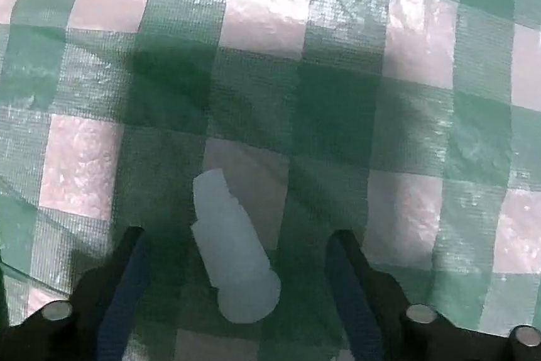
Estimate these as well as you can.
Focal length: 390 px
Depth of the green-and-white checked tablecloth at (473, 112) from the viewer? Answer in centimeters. 13.1 cm.
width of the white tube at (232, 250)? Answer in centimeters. 2.1 cm.
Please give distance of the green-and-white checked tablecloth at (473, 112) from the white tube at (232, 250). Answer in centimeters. 10.5 cm.
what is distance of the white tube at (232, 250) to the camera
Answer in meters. 0.130 m.
